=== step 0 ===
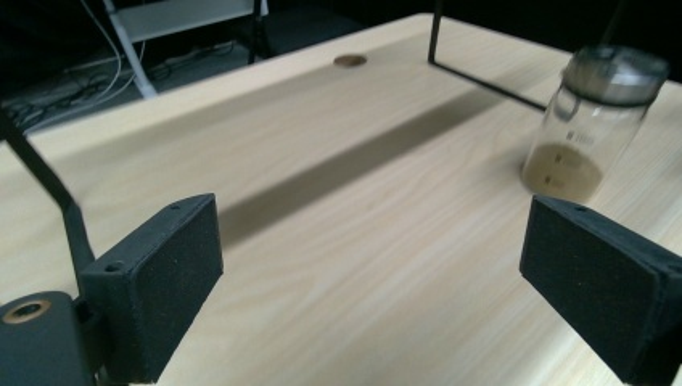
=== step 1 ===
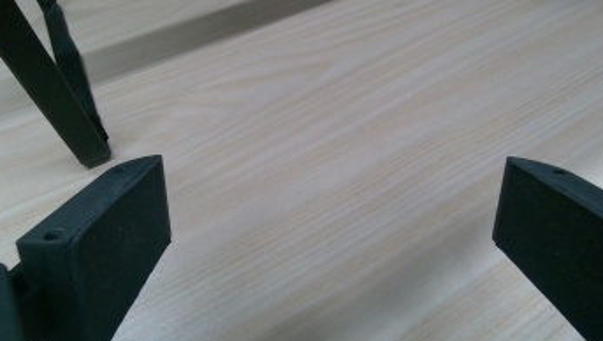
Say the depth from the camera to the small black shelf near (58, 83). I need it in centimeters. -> 13.4
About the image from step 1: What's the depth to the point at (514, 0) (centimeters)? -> 26.1
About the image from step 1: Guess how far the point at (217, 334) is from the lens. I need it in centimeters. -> 12.3
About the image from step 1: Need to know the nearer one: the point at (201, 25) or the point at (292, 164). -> point at (292, 164)
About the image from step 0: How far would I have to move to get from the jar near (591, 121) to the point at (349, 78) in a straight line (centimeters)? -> 28.6
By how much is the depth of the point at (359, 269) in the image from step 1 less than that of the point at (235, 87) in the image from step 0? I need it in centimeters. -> 29.9
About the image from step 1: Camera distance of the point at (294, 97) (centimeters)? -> 20.1
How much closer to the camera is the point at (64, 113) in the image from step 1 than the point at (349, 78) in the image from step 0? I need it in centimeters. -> 31.2
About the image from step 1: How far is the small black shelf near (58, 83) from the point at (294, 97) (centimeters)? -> 10.7
